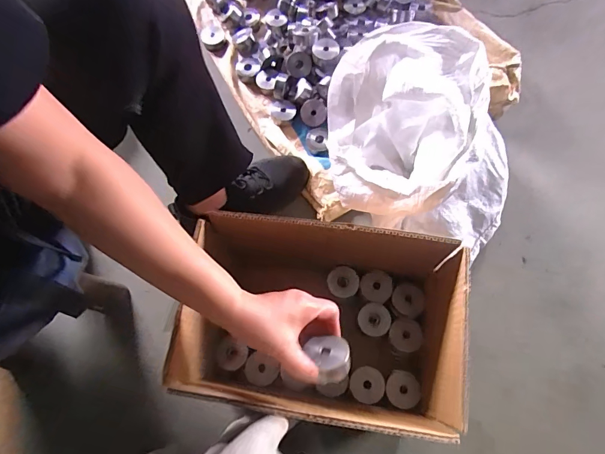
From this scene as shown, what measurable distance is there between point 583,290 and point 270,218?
21.02 inches

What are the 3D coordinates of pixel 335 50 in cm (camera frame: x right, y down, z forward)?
(6.1, -32.5, 72.6)

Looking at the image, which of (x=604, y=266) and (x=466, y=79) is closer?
(x=466, y=79)

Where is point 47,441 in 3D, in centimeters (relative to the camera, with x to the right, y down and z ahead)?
(-39.6, 33.2, 61.0)

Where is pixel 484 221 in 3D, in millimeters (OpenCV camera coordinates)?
(301, -9, 653)

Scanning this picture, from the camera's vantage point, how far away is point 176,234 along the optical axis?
0.37 metres

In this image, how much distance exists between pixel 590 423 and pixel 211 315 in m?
0.58

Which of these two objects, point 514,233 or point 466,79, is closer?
point 466,79

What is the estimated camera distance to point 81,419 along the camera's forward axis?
0.62 meters

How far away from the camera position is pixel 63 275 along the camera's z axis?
51.9 centimetres

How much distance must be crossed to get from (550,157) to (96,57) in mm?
744

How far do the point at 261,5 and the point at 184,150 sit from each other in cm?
52.4

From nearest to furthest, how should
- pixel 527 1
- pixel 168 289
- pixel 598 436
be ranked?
1. pixel 168 289
2. pixel 598 436
3. pixel 527 1

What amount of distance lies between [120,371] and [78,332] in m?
0.10

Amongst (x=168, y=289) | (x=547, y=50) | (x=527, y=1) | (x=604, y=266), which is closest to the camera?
(x=168, y=289)

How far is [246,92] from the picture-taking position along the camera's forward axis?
0.80m

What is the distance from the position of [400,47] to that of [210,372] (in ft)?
1.70

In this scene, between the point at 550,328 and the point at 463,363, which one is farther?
the point at 550,328

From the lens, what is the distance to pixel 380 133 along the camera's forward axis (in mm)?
717

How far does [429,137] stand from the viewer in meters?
0.54

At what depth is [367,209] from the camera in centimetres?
55.3

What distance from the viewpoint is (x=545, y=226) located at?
683mm

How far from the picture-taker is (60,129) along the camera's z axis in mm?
302
